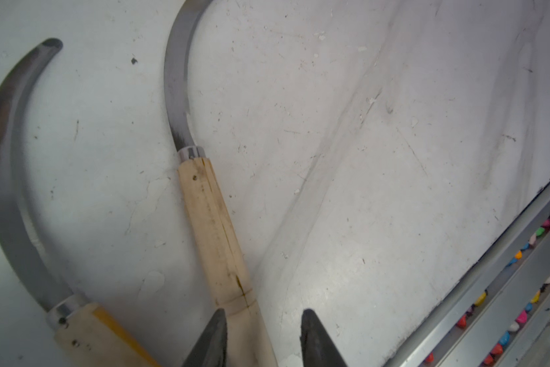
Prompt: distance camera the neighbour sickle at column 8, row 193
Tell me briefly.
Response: Approximately 13.0 cm.

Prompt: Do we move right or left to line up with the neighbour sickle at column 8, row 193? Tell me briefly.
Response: Left, that's it.

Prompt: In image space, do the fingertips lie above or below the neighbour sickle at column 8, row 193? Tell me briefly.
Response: In the image, the fingertips are below the neighbour sickle at column 8, row 193.

